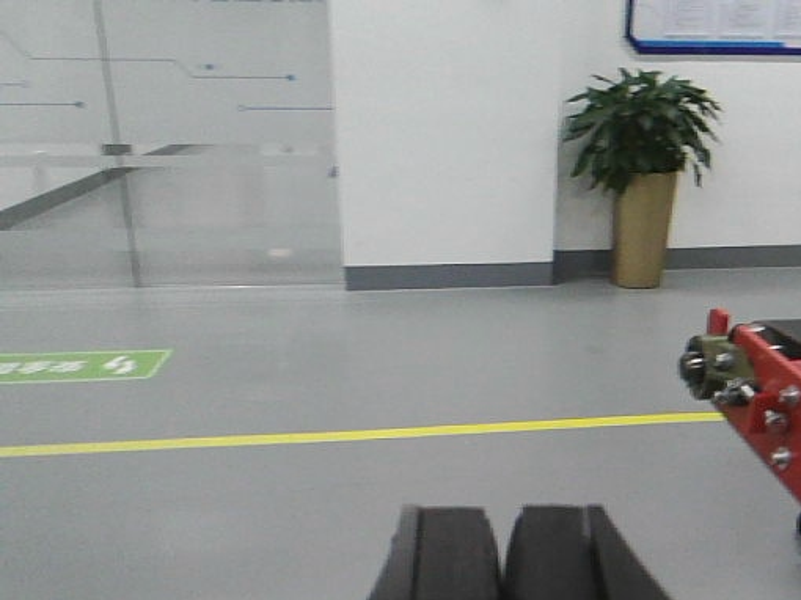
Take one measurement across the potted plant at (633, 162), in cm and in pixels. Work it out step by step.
Physical size ≈ 90.1 cm
Edge pixels: (613, 280), (650, 71)
Size in the image = √((650 − 613)² + (280 − 71)²) = 212 px
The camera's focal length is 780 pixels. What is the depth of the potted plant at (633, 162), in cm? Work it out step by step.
Distance from the camera = focal length × physical size / size in the image = 780 × 90.1 / 212 = 331.5 cm
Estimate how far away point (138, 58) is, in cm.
310.7
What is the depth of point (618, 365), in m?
2.647
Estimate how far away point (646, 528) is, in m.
1.740
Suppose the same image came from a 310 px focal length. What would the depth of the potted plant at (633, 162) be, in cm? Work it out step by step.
Distance from the camera = focal length × physical size / size in the image = 310 × 90.1 / 212 = 131.8 cm
